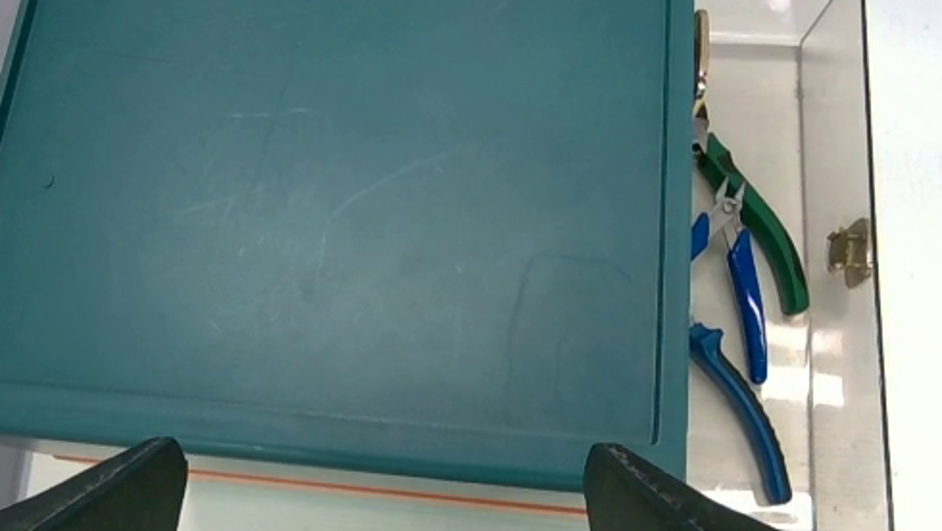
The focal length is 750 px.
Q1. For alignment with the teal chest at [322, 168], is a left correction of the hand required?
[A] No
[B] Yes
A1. B

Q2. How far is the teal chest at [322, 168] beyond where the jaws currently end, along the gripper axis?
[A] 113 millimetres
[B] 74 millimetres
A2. A

